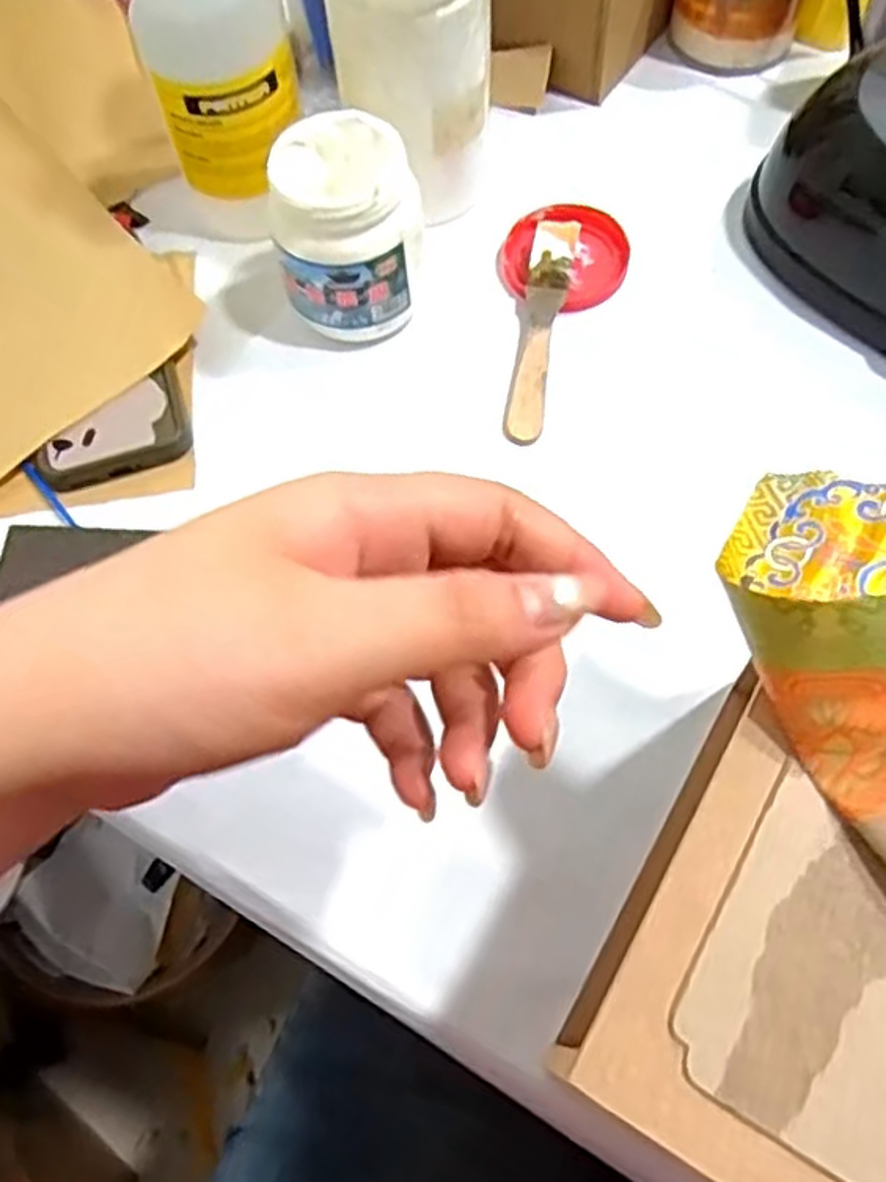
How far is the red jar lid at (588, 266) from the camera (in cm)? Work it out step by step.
Edges: (496, 258), (630, 258)
Physical size: about 7.6 cm
Size in pixels = 630 - 496 = 134 px
Focal length: about 920 px
Distance = focal length * physical size / size in pixels = 920 * 7.6 / 134 = 52.2 cm
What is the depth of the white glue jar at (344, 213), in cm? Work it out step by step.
Edges: (334, 110), (359, 345)
Physical size: about 12.4 cm
Size in pixels = sqrt((359 - 334)^2 + (345 - 110)^2) = 236 px
Distance = focal length * physical size / size in pixels = 920 * 12.4 / 236 = 48.3 cm
